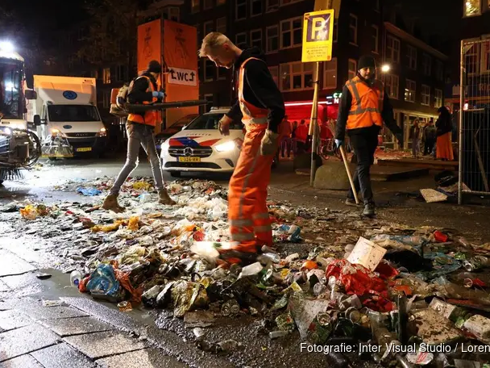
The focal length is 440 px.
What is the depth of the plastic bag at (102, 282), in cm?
332.7
